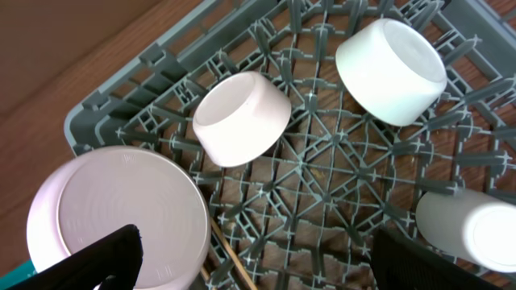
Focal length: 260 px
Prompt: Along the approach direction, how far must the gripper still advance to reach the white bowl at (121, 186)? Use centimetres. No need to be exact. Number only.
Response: 16

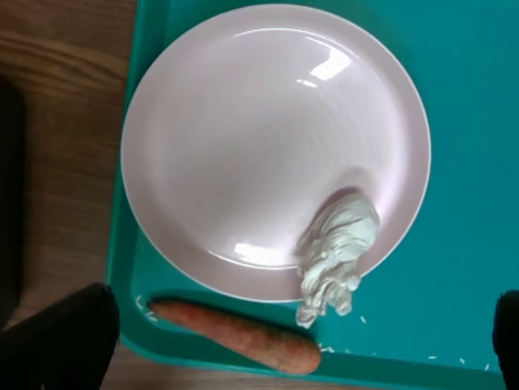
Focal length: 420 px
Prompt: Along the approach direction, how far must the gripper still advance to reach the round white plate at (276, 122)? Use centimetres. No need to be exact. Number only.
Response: 18

